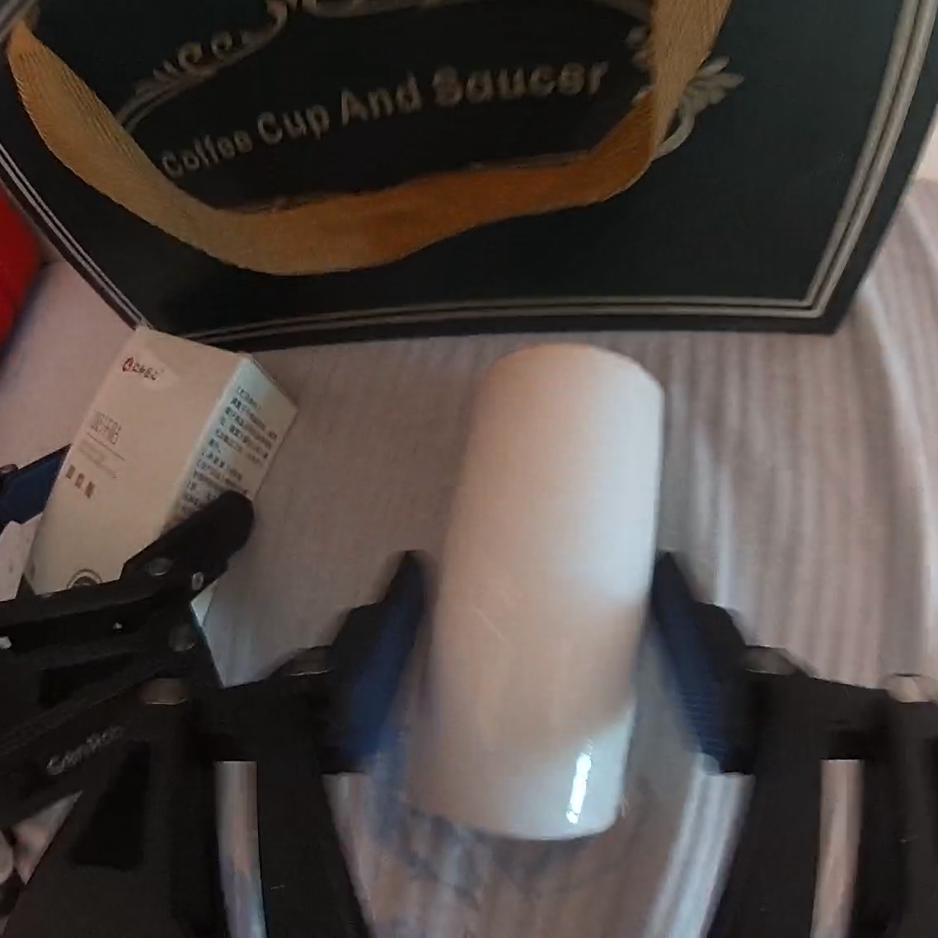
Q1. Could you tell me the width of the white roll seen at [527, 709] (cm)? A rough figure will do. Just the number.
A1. 4

